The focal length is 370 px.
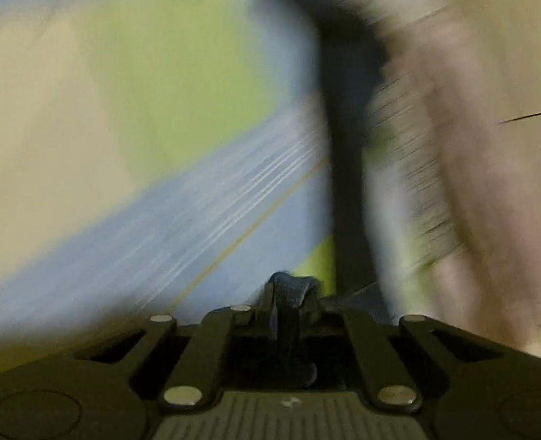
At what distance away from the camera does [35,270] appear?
140mm

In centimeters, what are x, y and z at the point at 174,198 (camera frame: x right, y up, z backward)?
(-5.7, 1.3, -21.1)

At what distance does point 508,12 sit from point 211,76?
1.876m

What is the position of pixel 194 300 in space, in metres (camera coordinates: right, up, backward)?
(-0.045, -0.047, -0.211)

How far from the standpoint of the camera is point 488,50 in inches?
58.34

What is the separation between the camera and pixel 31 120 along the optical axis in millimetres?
145

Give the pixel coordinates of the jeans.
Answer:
(347, 110)

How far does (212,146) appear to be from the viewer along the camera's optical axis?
24.0 cm

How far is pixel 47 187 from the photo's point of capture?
0.491 ft

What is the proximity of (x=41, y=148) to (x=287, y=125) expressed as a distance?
207 mm

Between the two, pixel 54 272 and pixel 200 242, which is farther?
pixel 200 242

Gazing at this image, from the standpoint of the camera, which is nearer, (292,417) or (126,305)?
(292,417)

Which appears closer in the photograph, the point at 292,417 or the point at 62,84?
the point at 292,417

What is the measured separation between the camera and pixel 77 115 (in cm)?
16.5

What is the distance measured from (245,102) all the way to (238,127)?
0.079 feet

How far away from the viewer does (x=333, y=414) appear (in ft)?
0.192

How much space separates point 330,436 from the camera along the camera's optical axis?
53 mm

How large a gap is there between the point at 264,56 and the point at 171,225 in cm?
17.5
